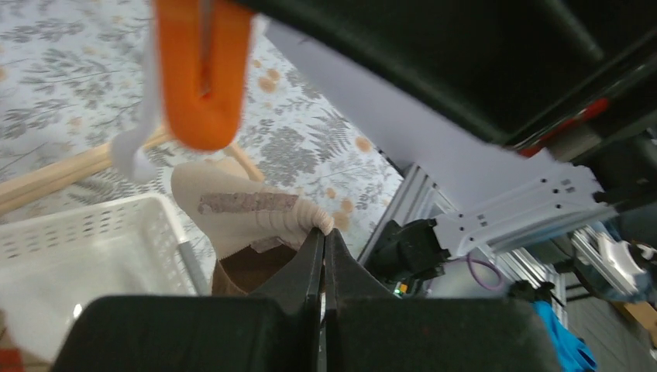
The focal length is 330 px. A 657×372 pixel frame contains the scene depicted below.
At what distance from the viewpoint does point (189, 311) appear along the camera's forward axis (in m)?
0.032

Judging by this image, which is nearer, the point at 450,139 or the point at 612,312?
the point at 450,139

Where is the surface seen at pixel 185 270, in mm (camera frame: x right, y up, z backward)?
(-158, -89, -361)

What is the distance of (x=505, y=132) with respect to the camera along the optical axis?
0.244ft

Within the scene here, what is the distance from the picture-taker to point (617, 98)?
0.232 feet

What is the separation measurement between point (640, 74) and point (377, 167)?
669 mm

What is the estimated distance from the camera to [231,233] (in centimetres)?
15.9

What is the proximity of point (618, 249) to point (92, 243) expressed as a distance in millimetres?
1499

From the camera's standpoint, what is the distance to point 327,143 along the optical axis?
2.214 ft

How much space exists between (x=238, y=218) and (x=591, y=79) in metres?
0.134

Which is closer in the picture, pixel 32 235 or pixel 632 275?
pixel 32 235

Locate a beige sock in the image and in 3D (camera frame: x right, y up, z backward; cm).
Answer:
[256, 213], at (-3.3, -1.1, -15.0)

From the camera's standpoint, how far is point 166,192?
447 millimetres

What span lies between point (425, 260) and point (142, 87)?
19.54 inches

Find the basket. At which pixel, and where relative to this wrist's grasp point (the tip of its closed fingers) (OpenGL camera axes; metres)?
(78, 233), offset (-0.259, -0.027, -0.193)

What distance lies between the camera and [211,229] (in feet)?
0.527

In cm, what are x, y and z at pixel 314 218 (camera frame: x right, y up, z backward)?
(-0.6, -1.2, -13.8)

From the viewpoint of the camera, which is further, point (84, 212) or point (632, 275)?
point (632, 275)

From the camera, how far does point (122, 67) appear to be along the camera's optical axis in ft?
1.631
